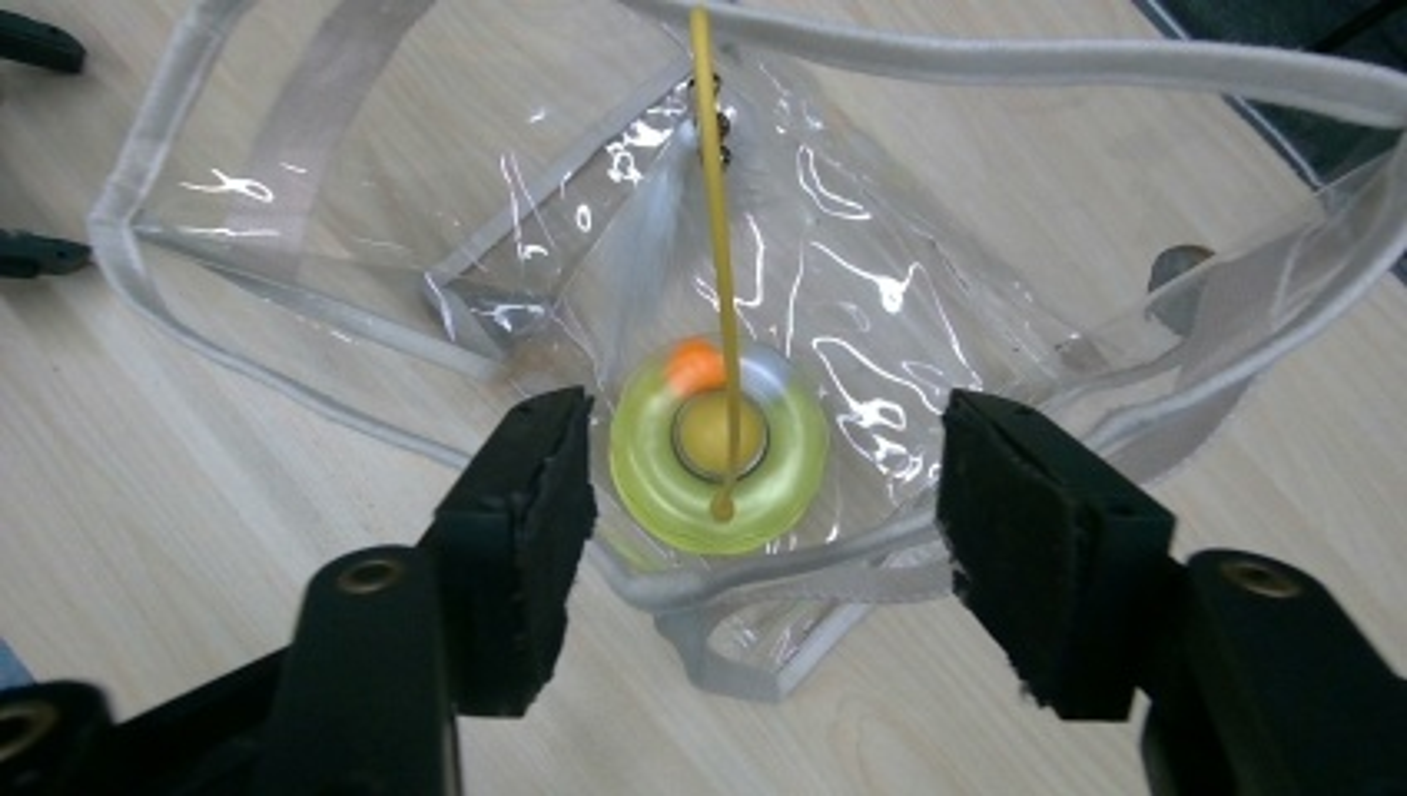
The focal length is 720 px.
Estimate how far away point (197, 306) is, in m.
0.331
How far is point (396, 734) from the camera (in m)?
0.051
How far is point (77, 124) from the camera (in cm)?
33.9
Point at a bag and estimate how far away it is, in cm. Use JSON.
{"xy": [413, 240], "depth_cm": 33.5}
